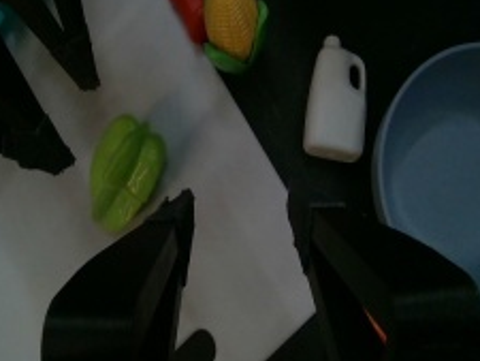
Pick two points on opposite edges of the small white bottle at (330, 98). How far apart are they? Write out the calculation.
Real size ~ 4.0 cm
Edges: (308, 97), (366, 101)
Size in the image = sqrt((366 - 308)**2 + (101 - 97)**2) = 58 px
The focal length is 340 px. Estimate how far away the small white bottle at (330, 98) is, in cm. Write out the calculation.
Depth = focal length * real size / size in the image = 340 * 4.0 / 58 = 23.4 cm
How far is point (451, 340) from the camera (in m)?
0.071
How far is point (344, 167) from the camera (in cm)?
24.4
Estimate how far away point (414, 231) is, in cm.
23.0
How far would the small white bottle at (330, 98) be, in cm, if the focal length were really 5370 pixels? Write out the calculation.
Depth = focal length * real size / size in the image = 5370 * 4.0 / 58 = 370.3 cm
